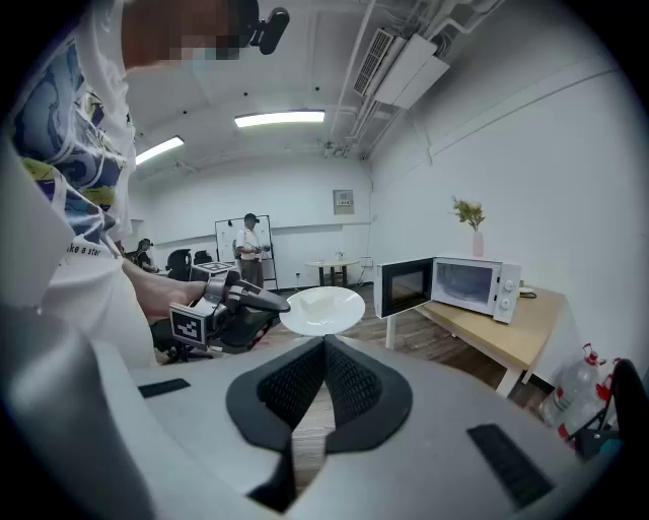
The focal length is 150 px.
Input: Which is the far one, the spot at <245, 155> or the plate seen at <322, 309>?
Output: the spot at <245, 155>
Input: Give me the depth of the white microwave seen at <465, 284>. [feet]
Output: 2.3 ft
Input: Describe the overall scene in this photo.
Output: This is a fisheye view of a white-walled room with bright ceiling lights and a wooden floor. A person stands close by on the left holding a gripper device, and other people are further back near a whiteboard. On the right, an appliance with its door open and a vase of flowers are by the wall, with bottles below.
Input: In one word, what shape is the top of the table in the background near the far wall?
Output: Round
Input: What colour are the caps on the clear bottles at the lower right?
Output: The caps are red.
Input: How far is the spot at <332, 209> from me, looking through this camera? [feet]
Output: 10.2 ft
